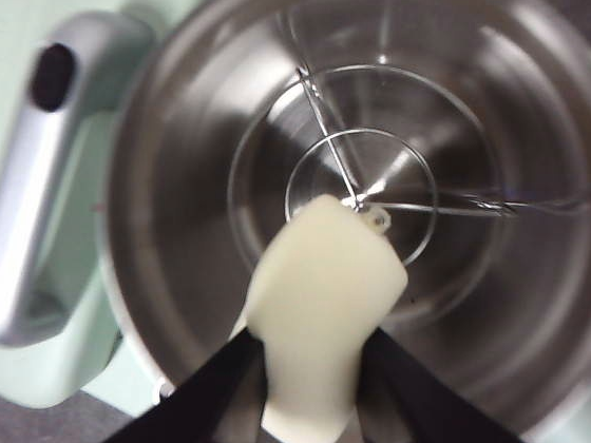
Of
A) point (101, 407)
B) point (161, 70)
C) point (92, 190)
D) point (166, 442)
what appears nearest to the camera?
point (166, 442)

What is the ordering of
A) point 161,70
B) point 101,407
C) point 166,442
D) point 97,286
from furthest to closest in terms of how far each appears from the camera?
point 101,407
point 97,286
point 161,70
point 166,442

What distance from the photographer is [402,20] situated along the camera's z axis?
141 mm

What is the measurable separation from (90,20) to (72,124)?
36mm

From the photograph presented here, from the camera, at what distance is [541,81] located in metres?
0.126

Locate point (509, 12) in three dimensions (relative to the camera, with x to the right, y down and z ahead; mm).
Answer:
(54, -53, 119)

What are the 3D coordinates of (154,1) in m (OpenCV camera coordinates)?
(-0.054, -0.084, 0.183)

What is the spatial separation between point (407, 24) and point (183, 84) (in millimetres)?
70

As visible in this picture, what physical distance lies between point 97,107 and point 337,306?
119 mm

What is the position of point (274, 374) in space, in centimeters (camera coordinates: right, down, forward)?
(-0.4, 3.2, 10.1)

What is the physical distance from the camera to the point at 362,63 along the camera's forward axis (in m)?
0.167

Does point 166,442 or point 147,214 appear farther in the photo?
point 147,214

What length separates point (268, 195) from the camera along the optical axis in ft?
0.666

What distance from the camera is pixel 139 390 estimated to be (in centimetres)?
25.9

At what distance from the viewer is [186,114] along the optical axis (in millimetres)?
151

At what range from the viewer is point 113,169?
14.0 centimetres

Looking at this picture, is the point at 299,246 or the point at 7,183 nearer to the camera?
the point at 299,246

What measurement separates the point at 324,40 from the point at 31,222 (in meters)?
0.122

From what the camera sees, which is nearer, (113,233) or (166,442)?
(166,442)

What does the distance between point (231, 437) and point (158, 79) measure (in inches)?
3.85

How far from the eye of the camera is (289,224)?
107mm

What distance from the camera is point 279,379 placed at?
3.99 inches

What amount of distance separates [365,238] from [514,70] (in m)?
0.071
